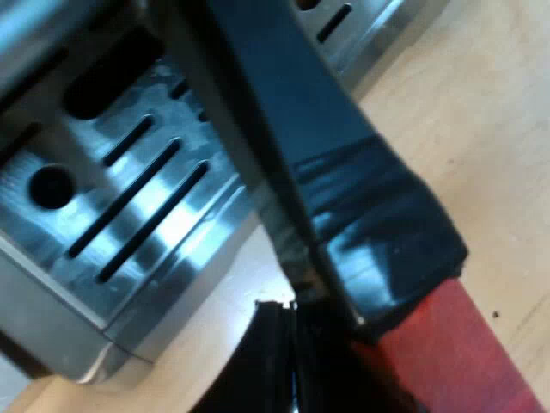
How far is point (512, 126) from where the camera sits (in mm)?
344

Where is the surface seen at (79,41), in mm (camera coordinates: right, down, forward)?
(-89, -78, 231)

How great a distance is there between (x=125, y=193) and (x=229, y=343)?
98 mm

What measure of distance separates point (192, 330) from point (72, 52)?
0.14 metres

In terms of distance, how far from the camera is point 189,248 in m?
0.22

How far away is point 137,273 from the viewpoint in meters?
0.21

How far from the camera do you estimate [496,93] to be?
34.7cm

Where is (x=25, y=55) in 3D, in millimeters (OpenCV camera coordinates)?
(-107, -68, 219)

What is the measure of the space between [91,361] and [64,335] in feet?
0.05

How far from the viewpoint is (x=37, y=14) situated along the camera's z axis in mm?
217

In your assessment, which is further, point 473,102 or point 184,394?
point 473,102

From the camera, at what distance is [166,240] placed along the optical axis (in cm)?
22.0

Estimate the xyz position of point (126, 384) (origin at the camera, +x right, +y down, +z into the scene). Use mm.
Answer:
(-71, 75, 240)

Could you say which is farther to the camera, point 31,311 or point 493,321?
point 493,321

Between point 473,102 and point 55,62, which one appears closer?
point 55,62

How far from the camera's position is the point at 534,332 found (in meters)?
0.31

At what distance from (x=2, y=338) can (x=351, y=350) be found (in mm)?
175

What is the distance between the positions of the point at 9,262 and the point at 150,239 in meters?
0.05

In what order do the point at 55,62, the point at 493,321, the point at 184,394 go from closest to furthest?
1. the point at 55,62
2. the point at 184,394
3. the point at 493,321

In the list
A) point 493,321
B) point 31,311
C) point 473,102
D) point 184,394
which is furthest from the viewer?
point 473,102

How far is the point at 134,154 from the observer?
226 mm

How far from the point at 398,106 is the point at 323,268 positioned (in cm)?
25.7

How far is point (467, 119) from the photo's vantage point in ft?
1.11
